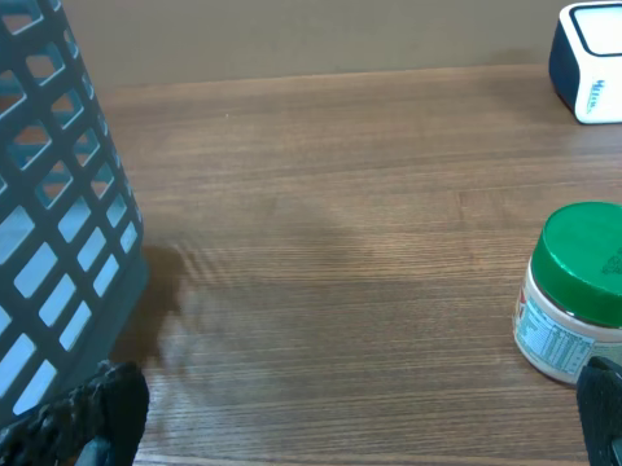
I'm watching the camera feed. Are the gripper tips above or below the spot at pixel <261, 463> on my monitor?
above
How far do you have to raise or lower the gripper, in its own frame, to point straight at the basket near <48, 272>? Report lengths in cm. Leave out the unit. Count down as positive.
3.5
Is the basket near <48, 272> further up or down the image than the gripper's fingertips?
up
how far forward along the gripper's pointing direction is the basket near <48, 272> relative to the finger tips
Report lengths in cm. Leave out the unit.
10.5
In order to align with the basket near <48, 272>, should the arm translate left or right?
left
